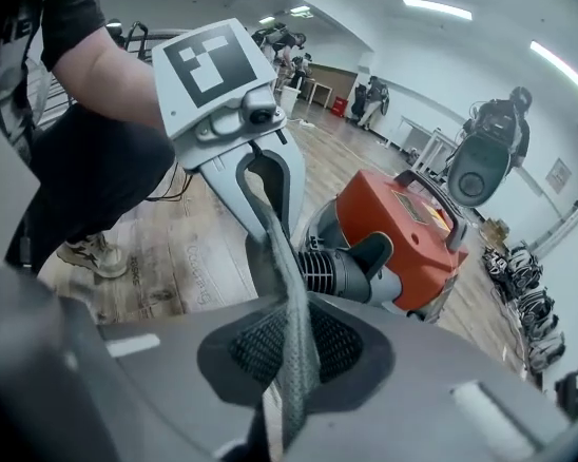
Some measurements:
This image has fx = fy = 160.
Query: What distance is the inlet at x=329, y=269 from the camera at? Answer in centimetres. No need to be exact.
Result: 14cm
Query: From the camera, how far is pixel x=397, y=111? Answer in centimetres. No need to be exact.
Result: 273cm
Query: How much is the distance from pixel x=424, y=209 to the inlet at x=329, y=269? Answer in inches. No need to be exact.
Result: 8in
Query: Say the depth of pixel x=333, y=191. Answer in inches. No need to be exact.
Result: 38in
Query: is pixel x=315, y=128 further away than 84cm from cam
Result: yes
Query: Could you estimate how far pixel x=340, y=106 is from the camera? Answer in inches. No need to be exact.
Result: 139in
